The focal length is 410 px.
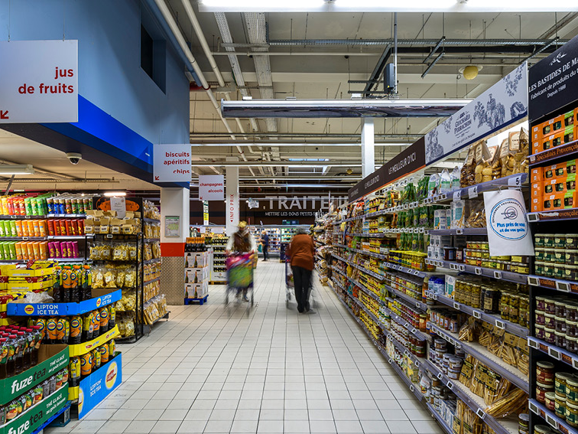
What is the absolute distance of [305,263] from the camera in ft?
27.2

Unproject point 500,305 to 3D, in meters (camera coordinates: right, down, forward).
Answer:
(1.37, 0.57, 2.65)

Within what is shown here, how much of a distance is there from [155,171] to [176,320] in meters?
2.86

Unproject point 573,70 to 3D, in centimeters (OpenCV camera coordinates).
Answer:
(136, -70, 195)

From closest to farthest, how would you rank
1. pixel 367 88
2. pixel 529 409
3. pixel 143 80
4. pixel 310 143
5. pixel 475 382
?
pixel 529 409
pixel 475 382
pixel 143 80
pixel 367 88
pixel 310 143

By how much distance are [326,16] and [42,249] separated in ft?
21.4

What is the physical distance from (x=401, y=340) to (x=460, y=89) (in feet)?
27.6

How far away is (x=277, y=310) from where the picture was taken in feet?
29.4

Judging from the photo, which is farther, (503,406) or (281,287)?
(281,287)

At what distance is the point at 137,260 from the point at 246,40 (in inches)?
186

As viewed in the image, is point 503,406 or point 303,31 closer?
point 503,406

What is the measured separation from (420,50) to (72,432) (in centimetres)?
815

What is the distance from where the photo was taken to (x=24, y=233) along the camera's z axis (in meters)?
7.32

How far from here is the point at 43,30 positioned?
14.1ft

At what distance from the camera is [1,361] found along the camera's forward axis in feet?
9.32

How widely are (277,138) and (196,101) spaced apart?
2.96 m

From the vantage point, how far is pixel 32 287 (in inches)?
157

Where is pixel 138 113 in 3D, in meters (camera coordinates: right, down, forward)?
(-2.53, -1.73, 6.76)

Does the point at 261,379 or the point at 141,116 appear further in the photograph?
the point at 141,116

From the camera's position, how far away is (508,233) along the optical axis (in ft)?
7.33

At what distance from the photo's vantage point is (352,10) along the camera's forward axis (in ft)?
14.3

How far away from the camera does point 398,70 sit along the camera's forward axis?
874cm

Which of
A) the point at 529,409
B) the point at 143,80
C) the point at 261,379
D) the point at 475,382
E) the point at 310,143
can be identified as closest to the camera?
the point at 529,409
